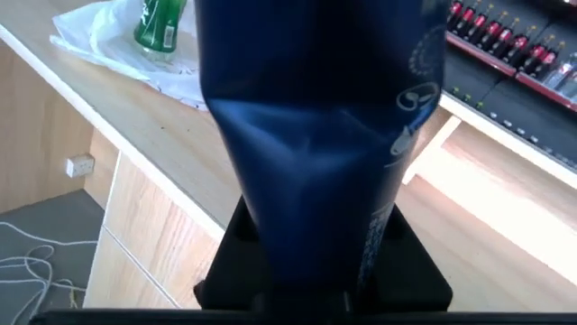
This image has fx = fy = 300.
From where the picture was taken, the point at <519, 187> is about 595 millimeters away.
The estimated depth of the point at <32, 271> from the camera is 1086 millimeters.
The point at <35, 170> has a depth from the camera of 1168 millimeters.
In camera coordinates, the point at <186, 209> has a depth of 303 millimeters.
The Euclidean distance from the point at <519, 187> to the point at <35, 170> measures 1566 millimeters.
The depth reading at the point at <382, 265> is 74 millimeters.
